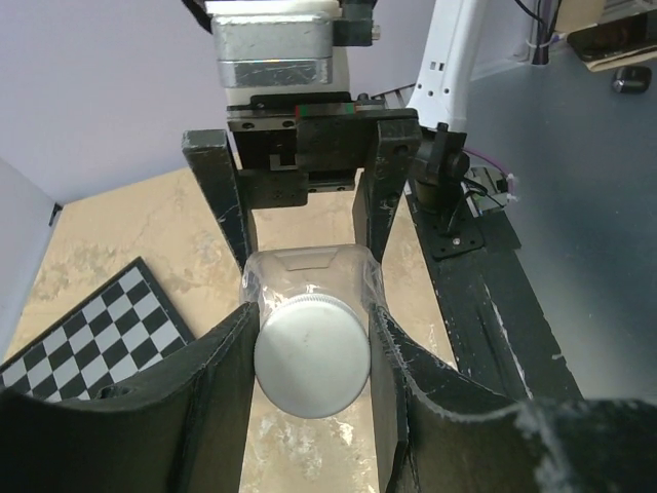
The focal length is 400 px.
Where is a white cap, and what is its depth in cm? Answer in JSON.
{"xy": [311, 359], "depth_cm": 13.3}
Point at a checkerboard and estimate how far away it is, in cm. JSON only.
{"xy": [126, 328], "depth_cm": 59.5}
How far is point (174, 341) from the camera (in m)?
0.559
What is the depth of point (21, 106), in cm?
71.0
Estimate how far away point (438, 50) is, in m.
0.437
